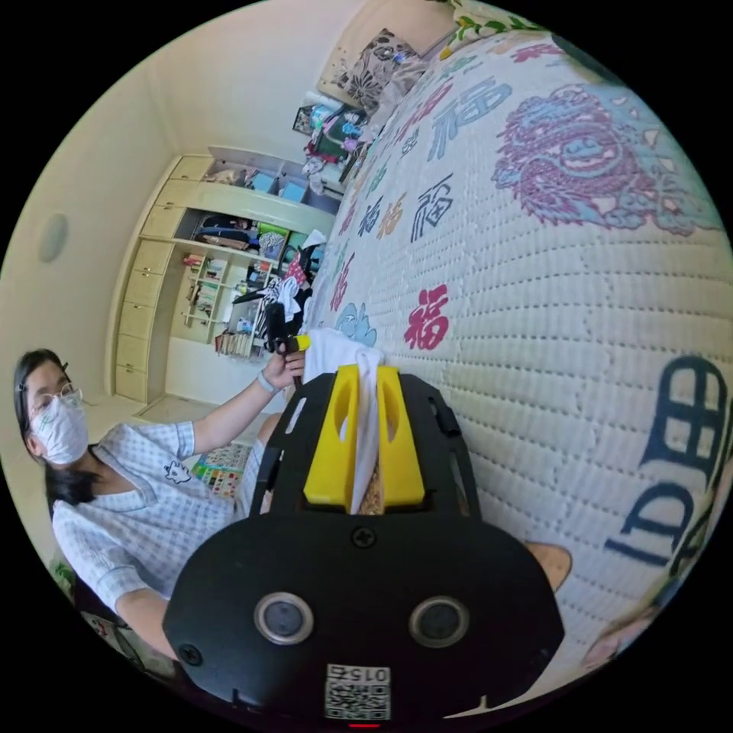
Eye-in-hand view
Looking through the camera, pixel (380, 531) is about 4.5 cm away.
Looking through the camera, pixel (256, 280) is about 211.7 cm away.
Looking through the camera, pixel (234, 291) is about 224.6 cm away.
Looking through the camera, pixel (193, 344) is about 222.3 cm away.
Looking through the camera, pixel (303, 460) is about 6.9 cm away.
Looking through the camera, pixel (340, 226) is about 57.6 cm away.
